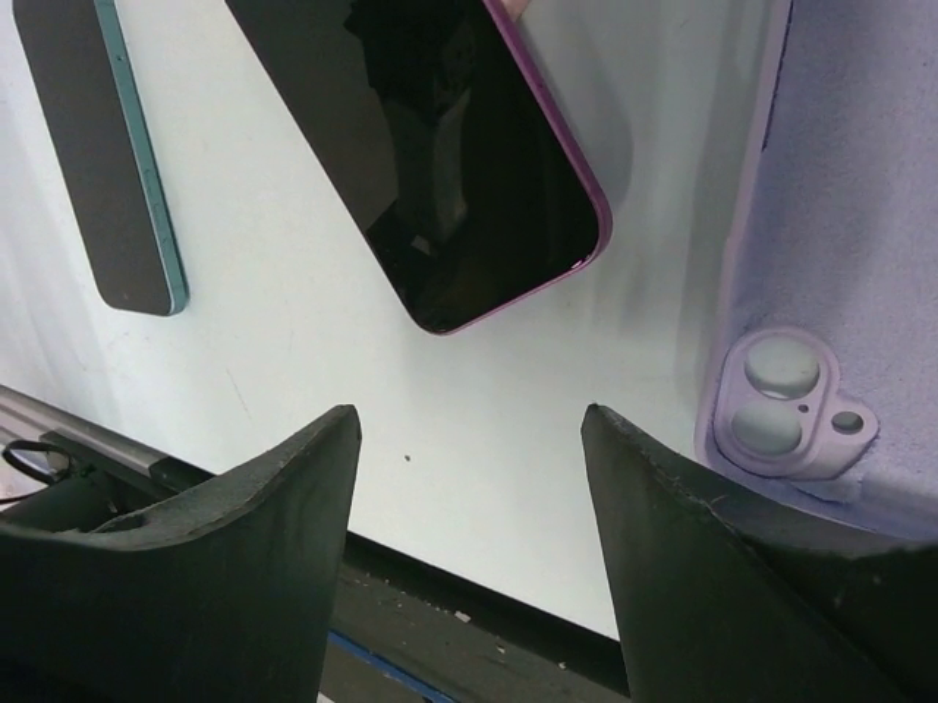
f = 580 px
- Along the approach axis, how far is the lilac case at (850, 218) ahead of the jaws (millimeters)? Roughly is fine.
- 17mm
- How far must I translate sideways so my jaws align with the lilac case at (850, 218)?
[a] left 81mm
[b] right 81mm
- [b]
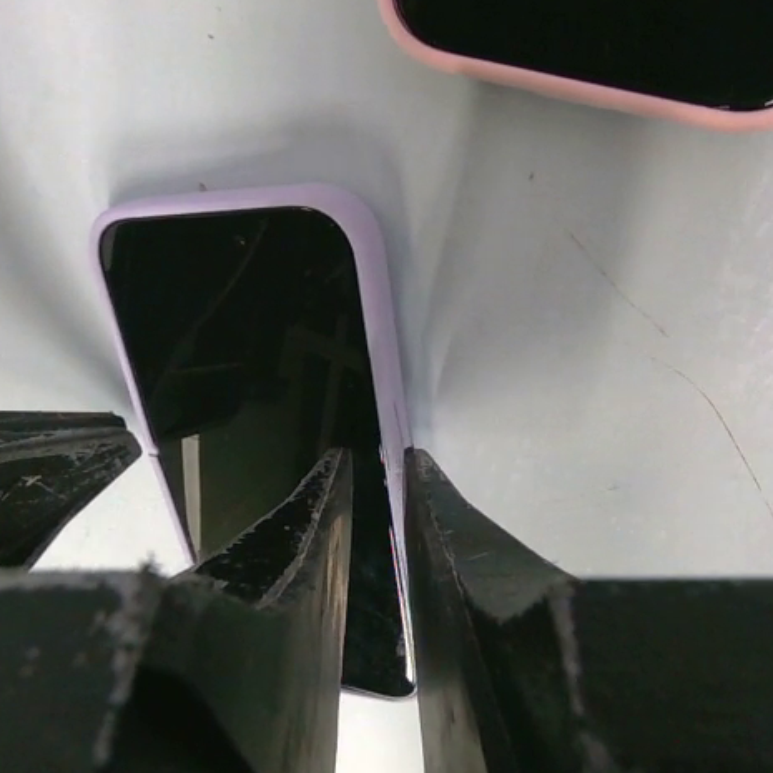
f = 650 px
- Along the approach axis, how far is the pink case at (624, 93) ahead of the jaws?
[a] 22mm
[b] 33mm
- [a]
- How far must I translate sideways so my jaws align with the pink case at (624, 93)?
[a] left 42mm
[b] right 42mm
- [b]
